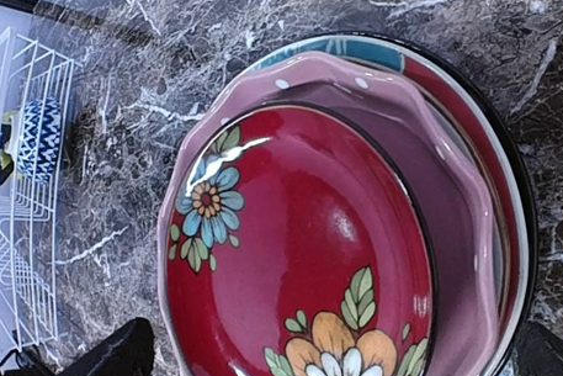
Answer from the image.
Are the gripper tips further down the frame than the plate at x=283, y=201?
yes

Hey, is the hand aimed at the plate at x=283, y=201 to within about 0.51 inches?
no

